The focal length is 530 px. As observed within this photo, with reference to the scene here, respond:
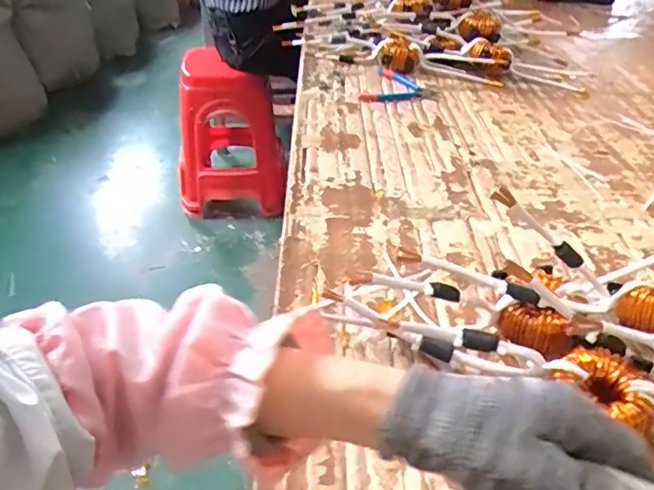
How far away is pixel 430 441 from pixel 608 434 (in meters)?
0.08

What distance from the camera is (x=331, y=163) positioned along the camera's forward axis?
0.75 m

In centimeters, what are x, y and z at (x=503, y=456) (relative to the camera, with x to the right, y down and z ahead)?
(7.7, 9.3, 23.3)

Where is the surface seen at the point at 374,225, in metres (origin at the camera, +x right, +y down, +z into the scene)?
(0.057, -0.024, 0.645)

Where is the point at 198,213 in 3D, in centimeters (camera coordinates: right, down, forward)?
(-42.7, -10.5, 176.5)

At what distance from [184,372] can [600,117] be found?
835 millimetres

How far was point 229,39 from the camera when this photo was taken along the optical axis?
1.30 metres

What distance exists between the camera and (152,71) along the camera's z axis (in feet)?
8.20

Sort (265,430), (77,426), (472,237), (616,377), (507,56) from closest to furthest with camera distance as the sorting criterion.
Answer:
(77,426), (265,430), (616,377), (472,237), (507,56)

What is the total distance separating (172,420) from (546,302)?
1.121 ft

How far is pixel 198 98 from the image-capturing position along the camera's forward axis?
147.3cm

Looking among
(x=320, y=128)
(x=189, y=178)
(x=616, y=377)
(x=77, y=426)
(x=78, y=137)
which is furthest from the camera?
(x=78, y=137)

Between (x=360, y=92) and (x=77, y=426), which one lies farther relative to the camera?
(x=360, y=92)

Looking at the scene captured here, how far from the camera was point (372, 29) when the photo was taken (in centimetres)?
101.8

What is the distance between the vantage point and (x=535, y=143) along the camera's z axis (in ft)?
2.67

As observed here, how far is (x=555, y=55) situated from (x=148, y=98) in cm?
188.7

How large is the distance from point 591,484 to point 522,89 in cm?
85.7

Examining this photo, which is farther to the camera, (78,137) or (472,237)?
(78,137)

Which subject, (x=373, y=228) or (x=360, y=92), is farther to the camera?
(x=360, y=92)

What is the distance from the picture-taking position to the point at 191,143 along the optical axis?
149.5cm

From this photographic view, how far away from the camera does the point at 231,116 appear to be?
5.432 feet

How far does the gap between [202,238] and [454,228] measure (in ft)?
3.70

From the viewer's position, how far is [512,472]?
232 millimetres
